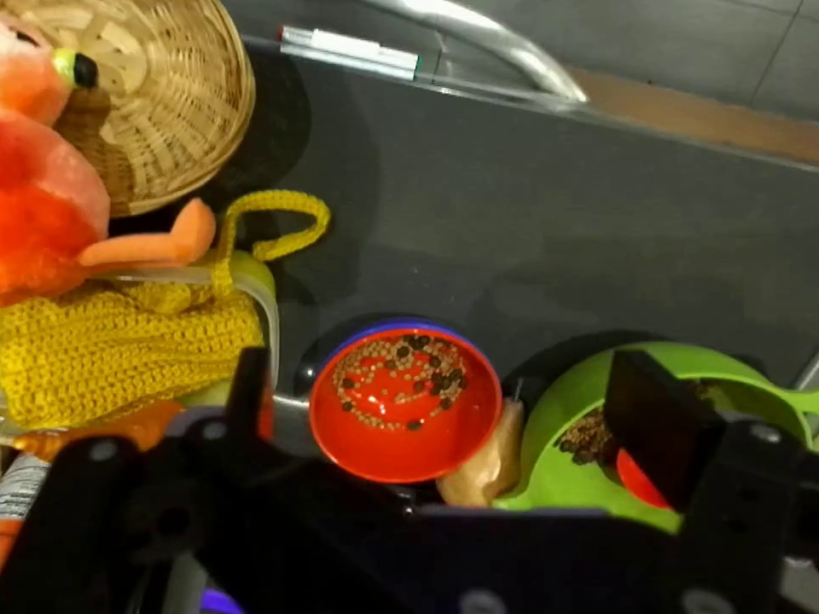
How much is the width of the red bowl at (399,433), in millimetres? 139
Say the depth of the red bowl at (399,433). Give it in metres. 0.514
